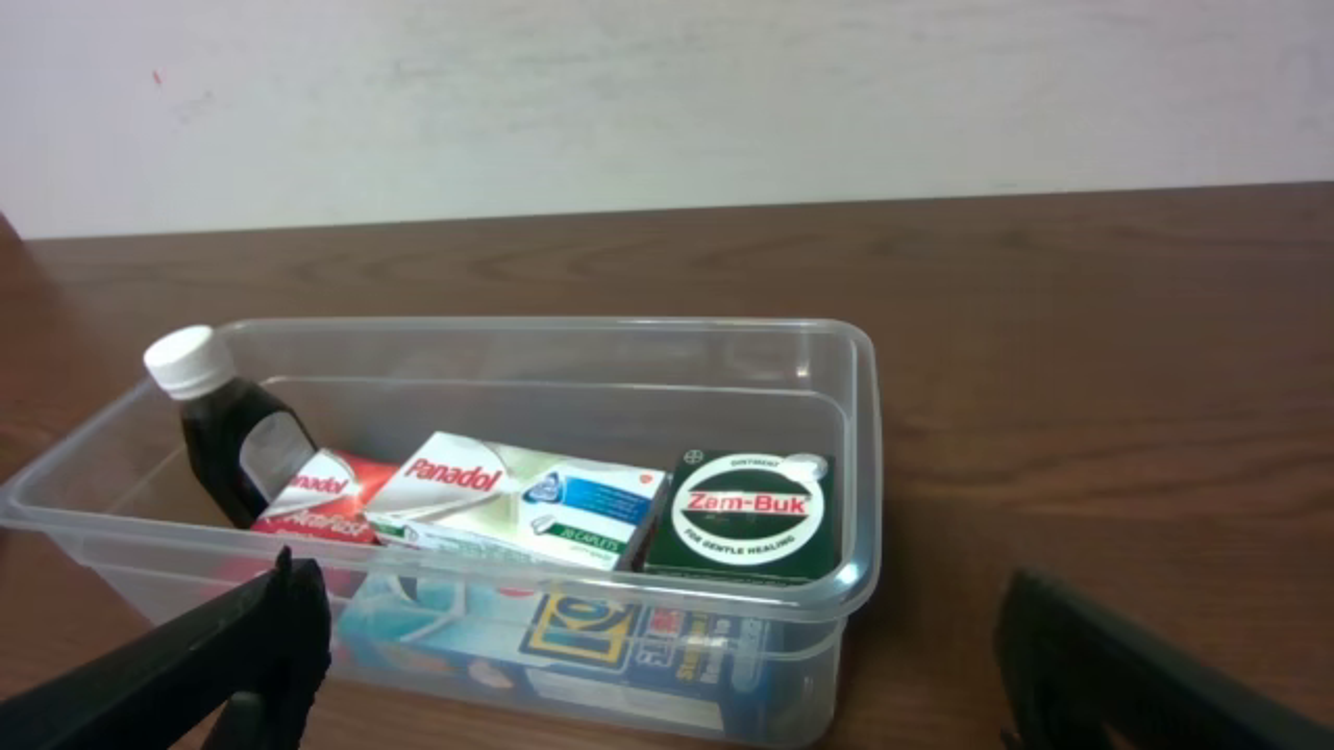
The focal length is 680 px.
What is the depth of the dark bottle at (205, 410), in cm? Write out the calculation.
Real span ~ 8.3 cm
Opposite edges: (146, 351), (282, 486)
Span in the image = sqrt((282 - 146)**2 + (486 - 351)**2) = 192 px
Depth = focal length * real span / span in the image = 680 * 8.3 / 192 = 29.4 cm
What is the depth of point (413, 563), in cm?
20.3
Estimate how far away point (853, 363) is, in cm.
24.2
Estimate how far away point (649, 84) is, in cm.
56.2
